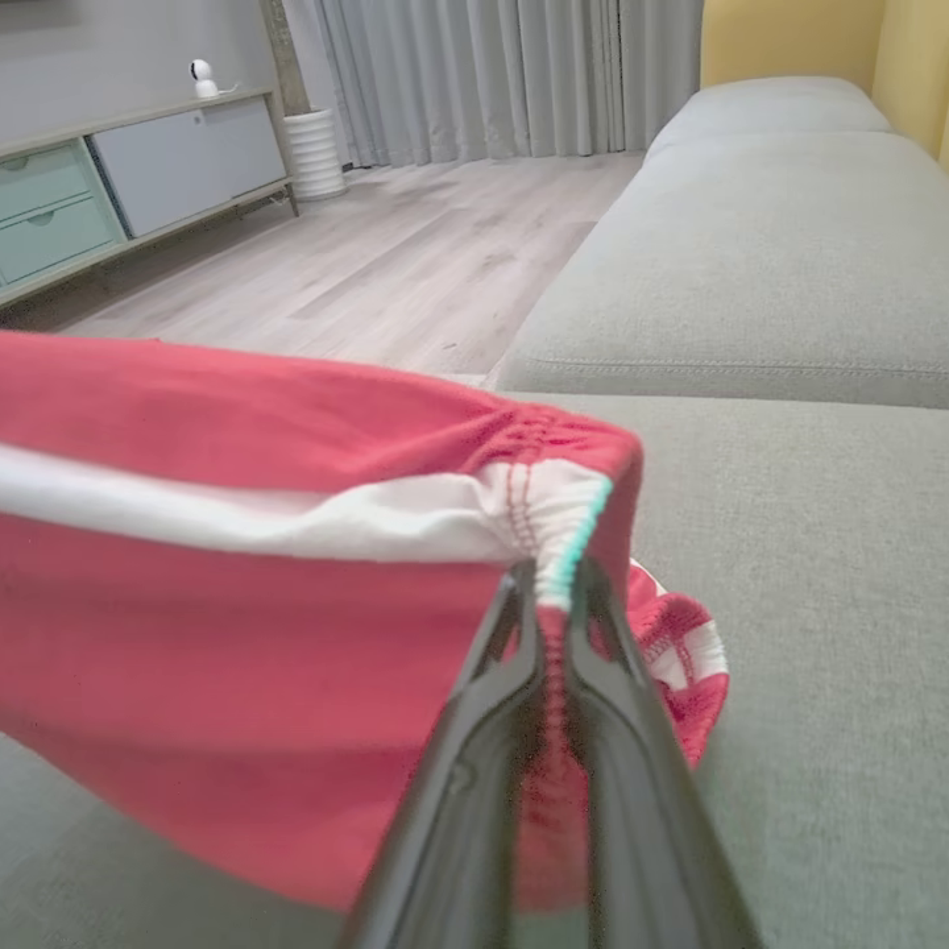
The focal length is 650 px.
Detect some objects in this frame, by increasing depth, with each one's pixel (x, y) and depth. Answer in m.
white plant pot: [315, 165], 3.055 m
gray curtain: [418, 81], 3.472 m

